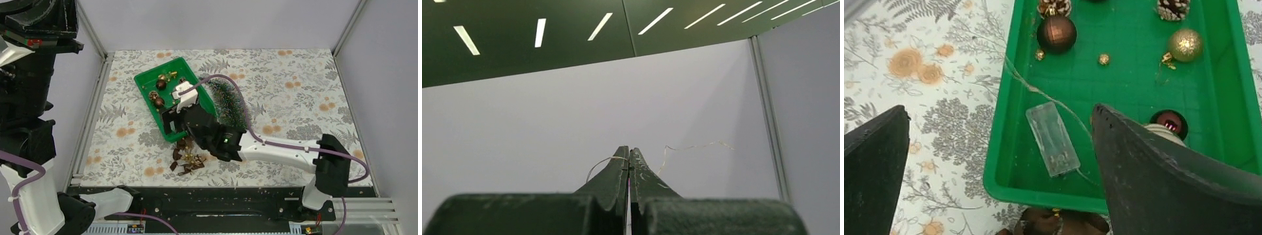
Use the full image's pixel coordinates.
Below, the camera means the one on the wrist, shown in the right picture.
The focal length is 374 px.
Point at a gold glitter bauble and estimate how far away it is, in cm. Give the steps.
Location: (1185, 45)
Endpoints: (1185, 29), (1185, 62)
Apparent span = 62 - 29 = 33 px
Real span ≈ 3.8 cm
Distance from the camera = focal length * real span / apparent span = 374 * 3.8 / 33 = 43.1 cm
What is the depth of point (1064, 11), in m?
0.464
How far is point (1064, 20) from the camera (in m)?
0.441
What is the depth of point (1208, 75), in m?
0.424
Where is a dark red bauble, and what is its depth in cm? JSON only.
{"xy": [1169, 121], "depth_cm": 37.2}
